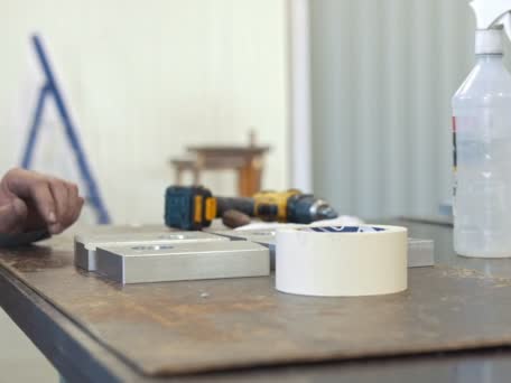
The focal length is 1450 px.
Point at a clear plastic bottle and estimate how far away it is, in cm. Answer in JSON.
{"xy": [490, 158], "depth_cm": 159.1}
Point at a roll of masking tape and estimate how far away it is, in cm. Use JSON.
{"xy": [342, 260], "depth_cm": 129.6}
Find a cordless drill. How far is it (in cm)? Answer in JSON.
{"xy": [257, 206], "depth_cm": 192.1}
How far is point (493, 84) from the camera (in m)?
1.59
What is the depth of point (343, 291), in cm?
129.3
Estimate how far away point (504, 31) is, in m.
1.60
